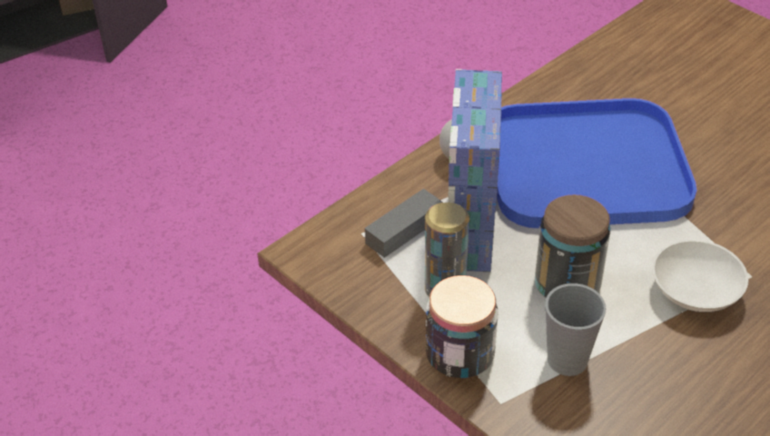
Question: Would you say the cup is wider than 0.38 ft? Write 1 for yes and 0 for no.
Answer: 0

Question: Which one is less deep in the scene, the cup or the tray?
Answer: cup

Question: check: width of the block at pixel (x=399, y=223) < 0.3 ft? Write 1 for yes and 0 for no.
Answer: 1

